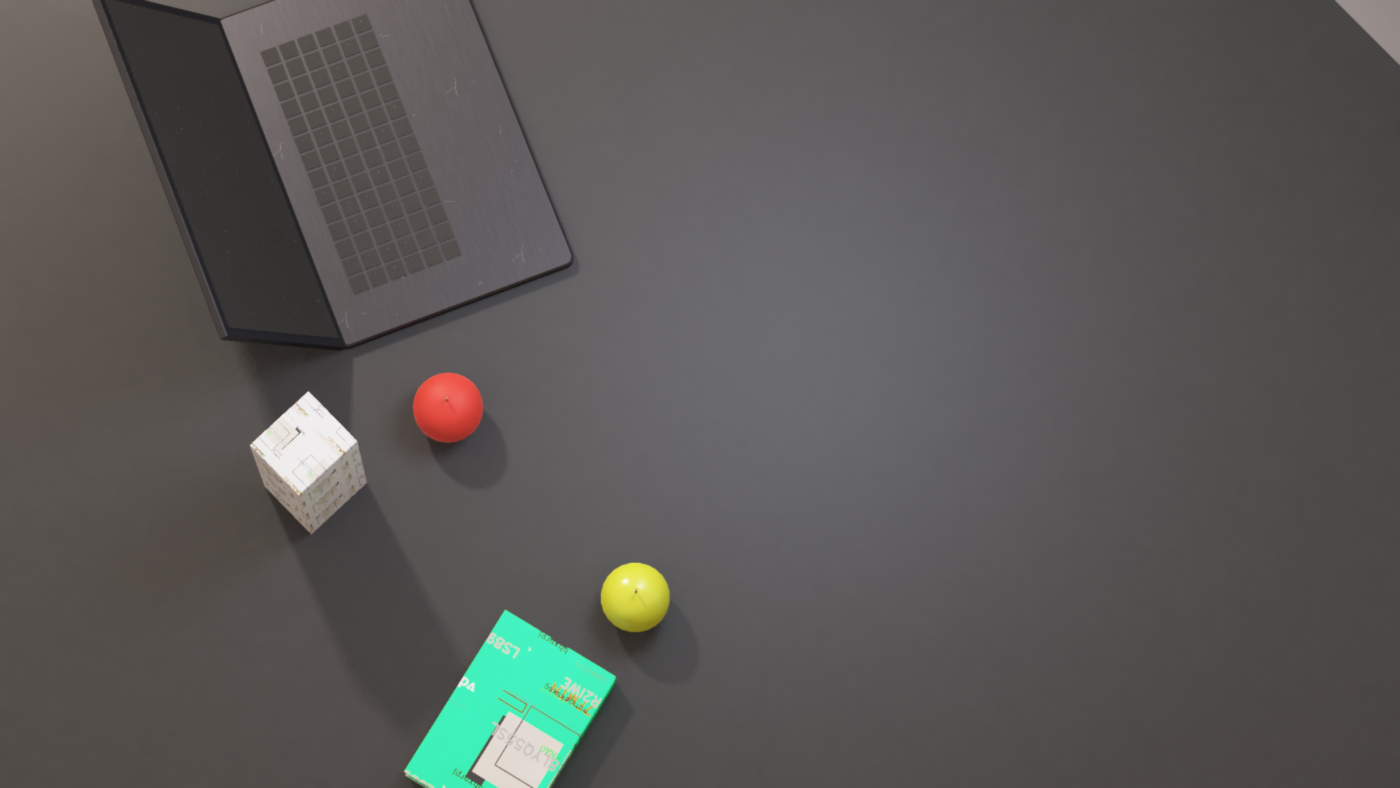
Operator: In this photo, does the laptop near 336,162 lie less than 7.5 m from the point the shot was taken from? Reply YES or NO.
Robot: YES
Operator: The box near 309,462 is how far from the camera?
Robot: 3.38 m
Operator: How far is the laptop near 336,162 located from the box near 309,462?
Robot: 0.38 m
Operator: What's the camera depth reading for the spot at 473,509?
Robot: 3.56 m
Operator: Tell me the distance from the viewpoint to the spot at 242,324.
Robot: 3.42 m
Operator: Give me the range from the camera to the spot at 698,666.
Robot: 3.54 m
